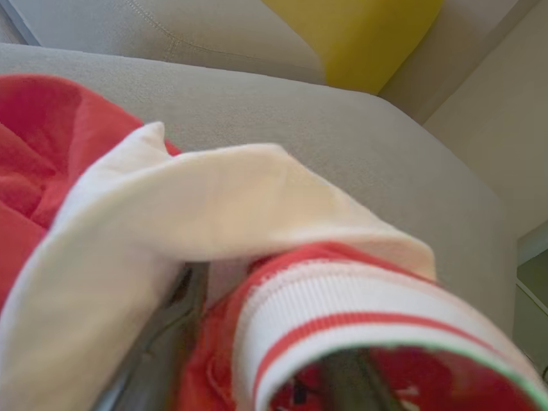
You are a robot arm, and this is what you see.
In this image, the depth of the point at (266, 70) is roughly 57 cm.
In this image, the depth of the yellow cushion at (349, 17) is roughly 73 cm.
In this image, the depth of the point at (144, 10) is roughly 47 cm.
